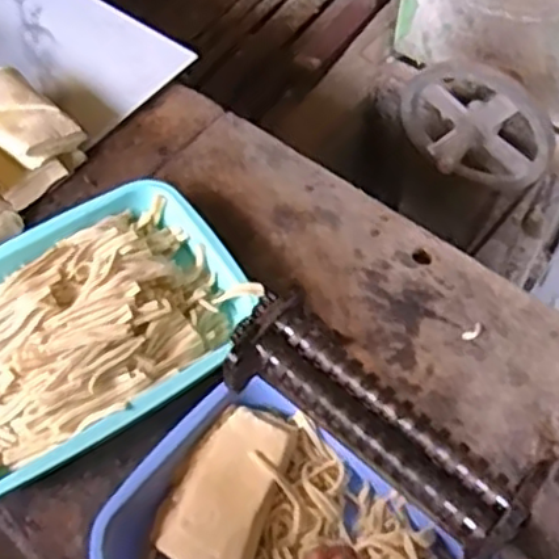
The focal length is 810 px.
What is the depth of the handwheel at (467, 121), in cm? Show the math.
Edge pixels: (402, 128), (553, 128)
Real span ≈ 19.1 cm
Apparent span = 553 − 402 = 151 px
Depth = focal length × real span / apparent span = 810 × 19.1 / 151 = 102.5 cm
